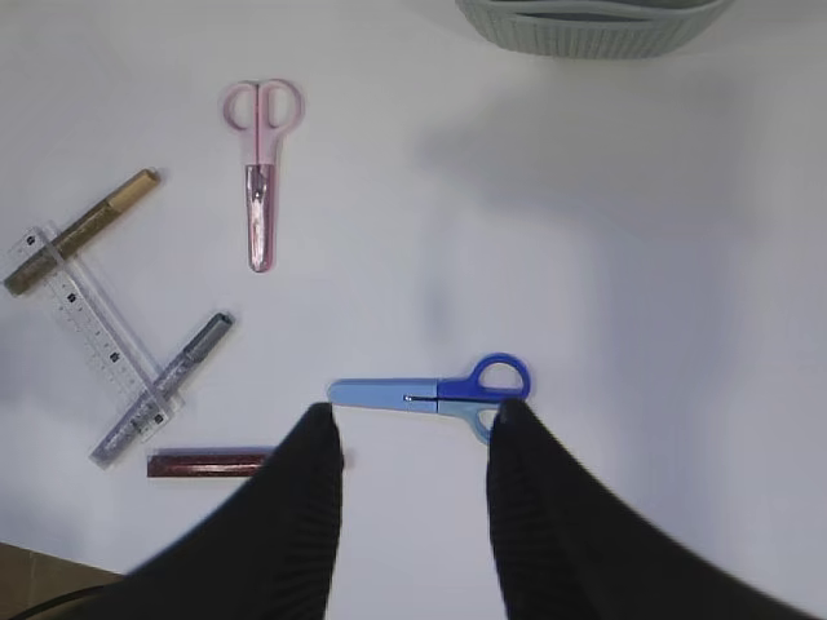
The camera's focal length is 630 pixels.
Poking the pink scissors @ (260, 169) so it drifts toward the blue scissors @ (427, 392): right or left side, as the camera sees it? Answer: left
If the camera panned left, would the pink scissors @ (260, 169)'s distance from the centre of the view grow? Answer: no
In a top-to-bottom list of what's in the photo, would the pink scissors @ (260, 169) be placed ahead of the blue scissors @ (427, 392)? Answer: yes
